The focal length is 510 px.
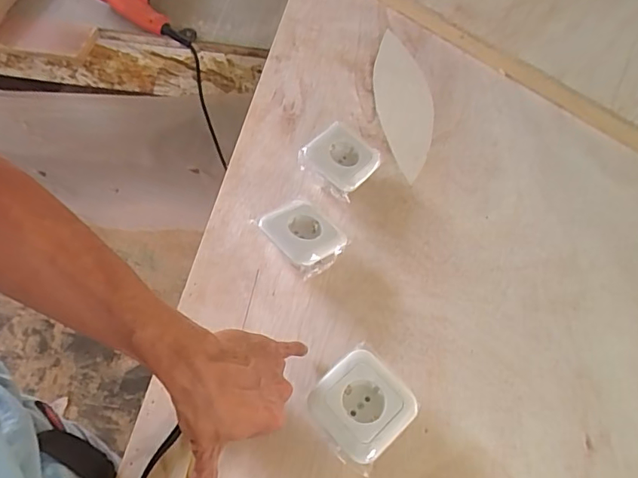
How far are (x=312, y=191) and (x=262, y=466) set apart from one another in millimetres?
321

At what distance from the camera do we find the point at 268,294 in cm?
55.8

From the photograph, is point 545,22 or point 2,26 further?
point 2,26

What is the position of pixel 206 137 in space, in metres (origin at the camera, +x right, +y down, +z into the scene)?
(-0.238, -0.214, 1.068)

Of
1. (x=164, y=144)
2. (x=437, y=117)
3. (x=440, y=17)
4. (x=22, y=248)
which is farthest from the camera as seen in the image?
(x=164, y=144)

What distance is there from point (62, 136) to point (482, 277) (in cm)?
100.0

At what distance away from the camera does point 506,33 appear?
767 mm

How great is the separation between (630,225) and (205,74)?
2.403ft

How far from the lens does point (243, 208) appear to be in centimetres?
62.1

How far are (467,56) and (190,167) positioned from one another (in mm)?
671

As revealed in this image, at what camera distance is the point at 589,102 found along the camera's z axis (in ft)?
2.287

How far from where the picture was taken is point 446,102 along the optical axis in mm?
736

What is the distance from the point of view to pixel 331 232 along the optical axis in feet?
1.864

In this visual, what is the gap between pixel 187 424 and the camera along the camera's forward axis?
39.0cm

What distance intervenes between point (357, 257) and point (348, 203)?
7.4 centimetres

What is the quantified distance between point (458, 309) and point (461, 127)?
0.939ft

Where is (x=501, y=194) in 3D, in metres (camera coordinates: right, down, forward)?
(0.231, -0.057, 0.639)

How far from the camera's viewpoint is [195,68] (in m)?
0.926

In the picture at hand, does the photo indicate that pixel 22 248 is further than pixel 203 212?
No

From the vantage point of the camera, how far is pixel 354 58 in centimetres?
78.2

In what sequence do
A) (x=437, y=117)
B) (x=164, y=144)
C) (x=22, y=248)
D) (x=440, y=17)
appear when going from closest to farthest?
(x=22, y=248) → (x=437, y=117) → (x=440, y=17) → (x=164, y=144)

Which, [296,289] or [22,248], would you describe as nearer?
[22,248]

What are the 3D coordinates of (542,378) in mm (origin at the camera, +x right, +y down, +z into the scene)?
(227, 141, 513)
